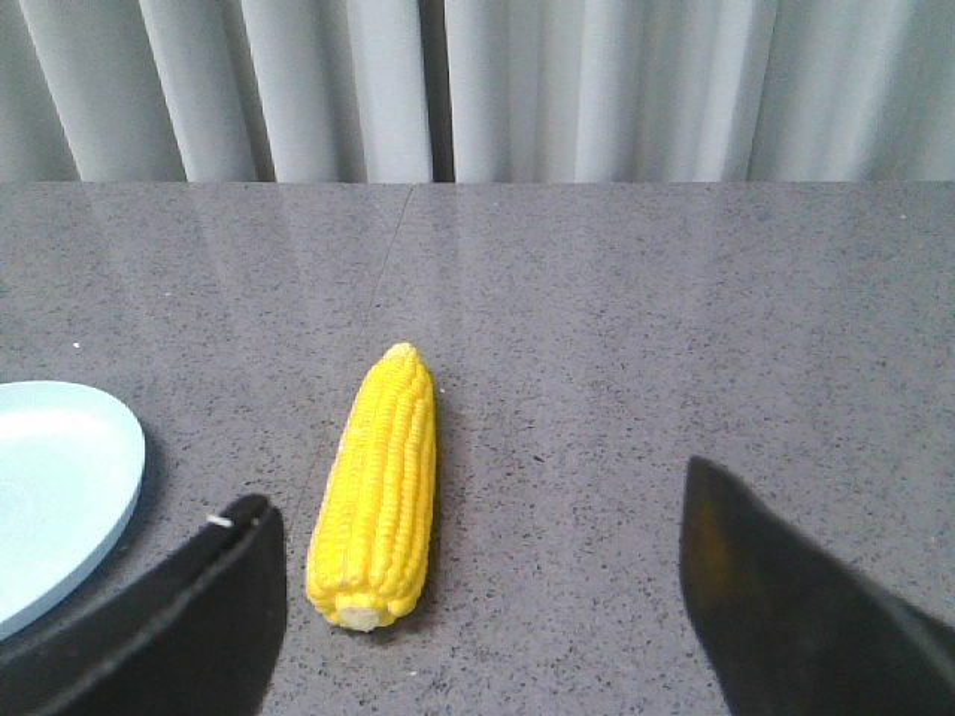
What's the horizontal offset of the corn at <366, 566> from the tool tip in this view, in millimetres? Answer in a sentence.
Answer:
The side-to-side move that centers the gripper on the corn at <366, 566> is 47 mm to the left.
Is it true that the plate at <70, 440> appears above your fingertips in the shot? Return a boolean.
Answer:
True.
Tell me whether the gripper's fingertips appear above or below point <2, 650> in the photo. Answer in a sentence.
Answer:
The gripper's fingertips appear above point <2, 650> in the photo.
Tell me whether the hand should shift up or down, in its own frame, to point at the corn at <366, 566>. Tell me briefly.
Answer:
Move the gripper down.
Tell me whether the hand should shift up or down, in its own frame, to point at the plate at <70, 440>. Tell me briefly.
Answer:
You'd move down.
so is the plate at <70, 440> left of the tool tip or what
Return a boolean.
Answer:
True
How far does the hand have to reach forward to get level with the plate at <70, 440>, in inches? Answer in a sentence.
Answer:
In the pointing direction, the distance still to close between the jaws and the plate at <70, 440> is 10.7 in.
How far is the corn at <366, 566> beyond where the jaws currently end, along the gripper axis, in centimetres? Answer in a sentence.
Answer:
To be level with the corn at <366, 566>, the gripper must still advance 15.0 cm.
